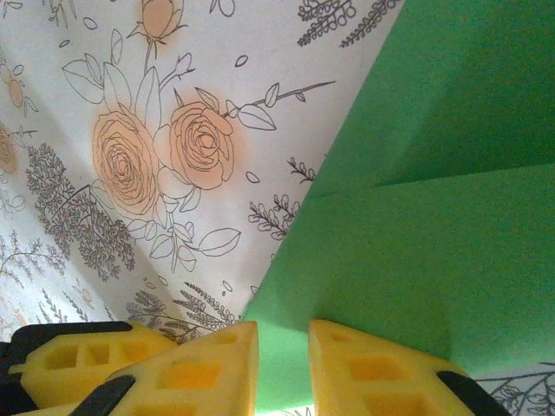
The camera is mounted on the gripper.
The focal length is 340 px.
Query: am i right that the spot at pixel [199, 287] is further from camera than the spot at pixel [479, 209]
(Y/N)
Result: Y
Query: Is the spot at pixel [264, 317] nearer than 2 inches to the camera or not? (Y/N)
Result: N
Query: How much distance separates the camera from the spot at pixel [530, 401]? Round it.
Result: 3 inches
